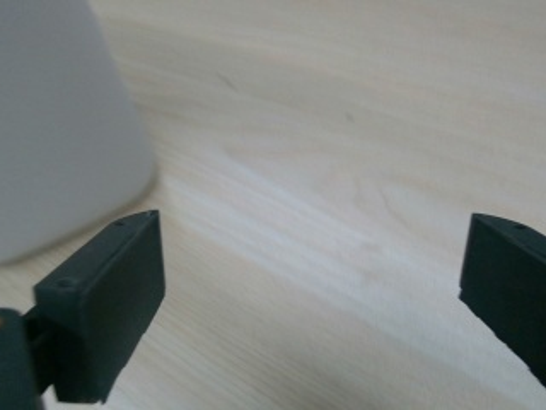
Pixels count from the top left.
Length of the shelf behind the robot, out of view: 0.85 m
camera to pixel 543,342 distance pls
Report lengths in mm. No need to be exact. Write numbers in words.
Seventy-one millimetres

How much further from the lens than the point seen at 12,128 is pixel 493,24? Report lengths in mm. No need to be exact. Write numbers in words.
One hundred twenty-eight millimetres

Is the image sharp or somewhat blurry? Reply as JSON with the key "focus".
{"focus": "somewhat blurry"}

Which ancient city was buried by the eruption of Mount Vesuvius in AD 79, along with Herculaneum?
Pompeii

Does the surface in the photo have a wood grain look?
Yes, it does.

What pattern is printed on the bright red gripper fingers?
The fingers are black and plain.

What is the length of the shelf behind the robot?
0.85 m

